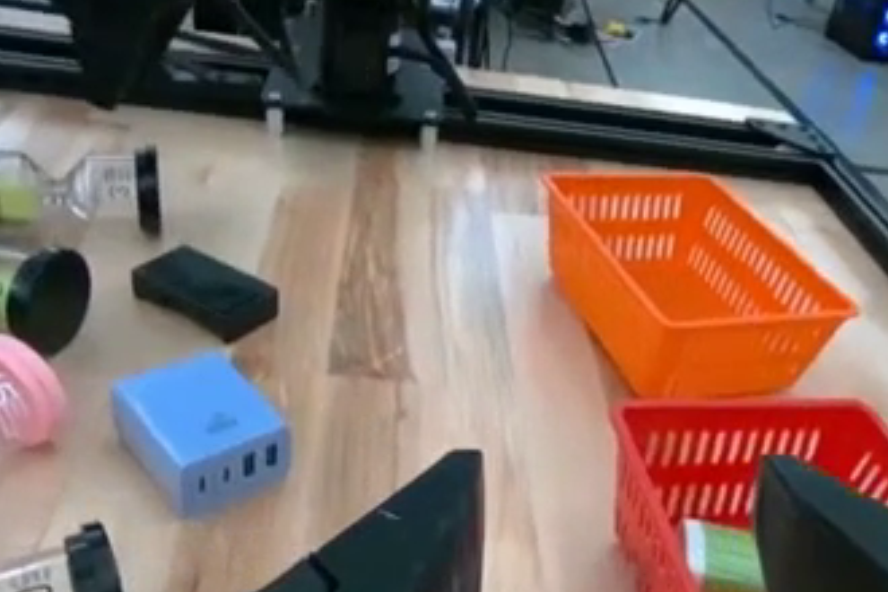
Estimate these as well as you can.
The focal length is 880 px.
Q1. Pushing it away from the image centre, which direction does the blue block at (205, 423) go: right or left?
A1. left

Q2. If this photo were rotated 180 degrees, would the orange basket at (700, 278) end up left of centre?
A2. yes

